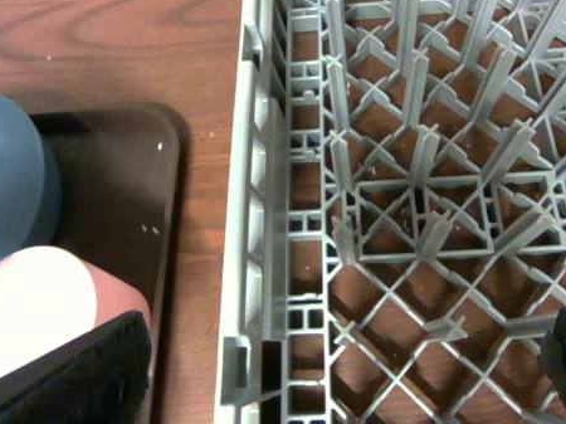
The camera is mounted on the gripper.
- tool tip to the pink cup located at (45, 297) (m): 0.20
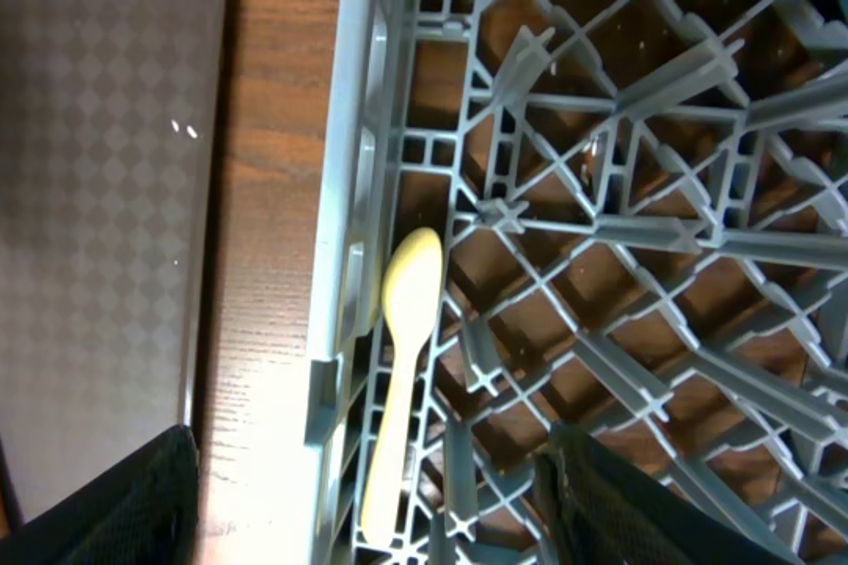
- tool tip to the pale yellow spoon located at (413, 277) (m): 0.13
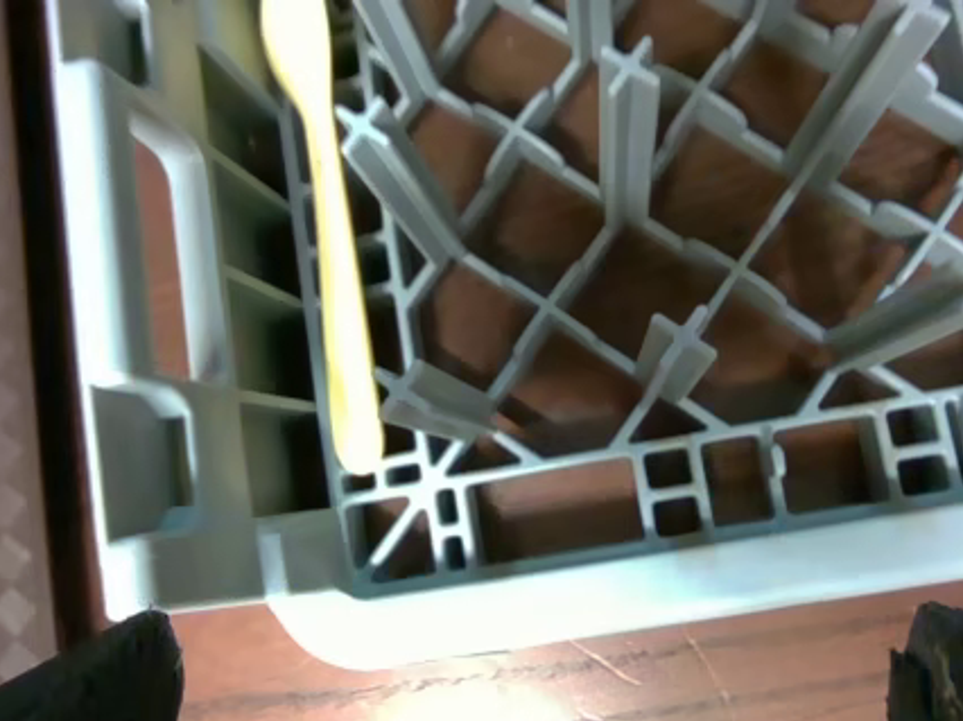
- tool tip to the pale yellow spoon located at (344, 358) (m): 0.13
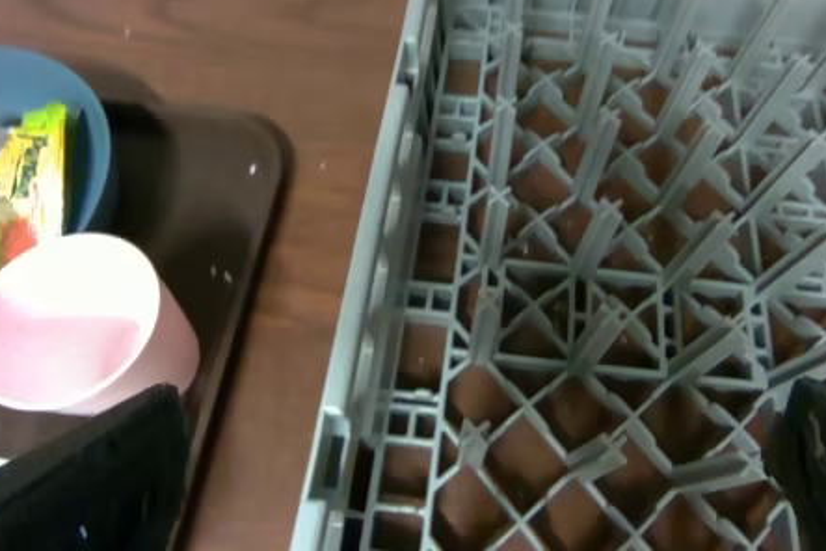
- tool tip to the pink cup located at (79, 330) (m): 0.27
